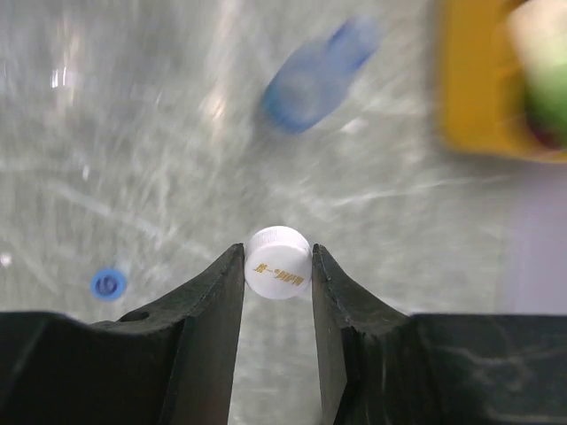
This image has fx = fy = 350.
The actual distance between point column 67, row 169 and point column 532, row 32 is close to 48 centimeters.
Out of point column 438, row 37 and point column 532, row 32, closest to the camera is point column 532, row 32.
The distance from point column 194, row 222 to point column 472, row 106 is 33 centimeters.
By my estimate, point column 472, row 106 is 39 centimeters from the camera.
The z-distance from the camera to point column 67, row 169 is 33 centimeters.
Measured in 3D, the distance from point column 283, row 34 to point column 438, row 37 is 21 centimeters.
Between point column 58, row 248 and point column 283, row 34, the one lying at greater depth is point column 283, row 34.
The depth of point column 194, row 222 is 37 centimeters.
